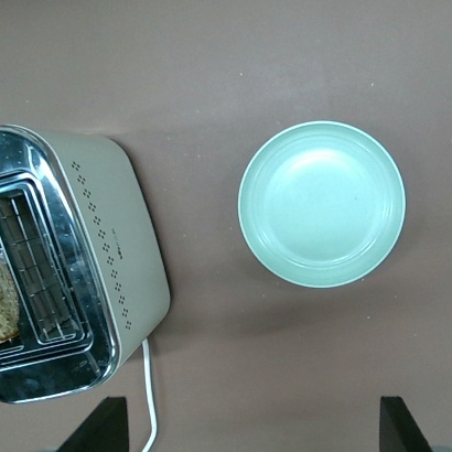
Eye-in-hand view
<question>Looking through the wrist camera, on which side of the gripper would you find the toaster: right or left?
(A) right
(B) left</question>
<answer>(B)</answer>
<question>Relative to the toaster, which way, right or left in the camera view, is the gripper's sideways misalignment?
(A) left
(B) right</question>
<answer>(B)</answer>
